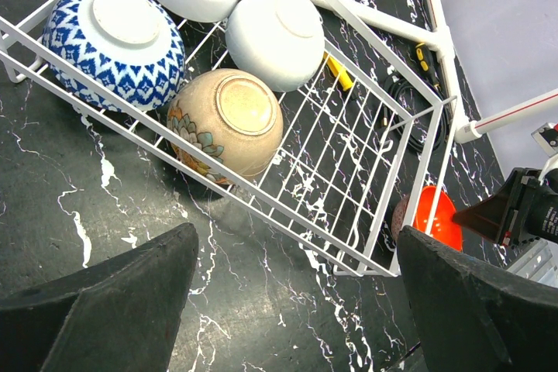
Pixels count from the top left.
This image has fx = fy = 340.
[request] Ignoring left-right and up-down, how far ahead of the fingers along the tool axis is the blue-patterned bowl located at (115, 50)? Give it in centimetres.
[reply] ~16.7 centimetres.
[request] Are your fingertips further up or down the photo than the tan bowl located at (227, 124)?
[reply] Down.
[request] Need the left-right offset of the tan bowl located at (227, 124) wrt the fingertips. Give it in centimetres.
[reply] 6.1 centimetres to the left.
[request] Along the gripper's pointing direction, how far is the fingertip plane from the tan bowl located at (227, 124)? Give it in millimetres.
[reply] ~142 millimetres.
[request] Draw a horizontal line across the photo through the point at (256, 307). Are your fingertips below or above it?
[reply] Above.
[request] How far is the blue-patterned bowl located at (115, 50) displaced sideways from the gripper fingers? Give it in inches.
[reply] 5.7 inches to the left.
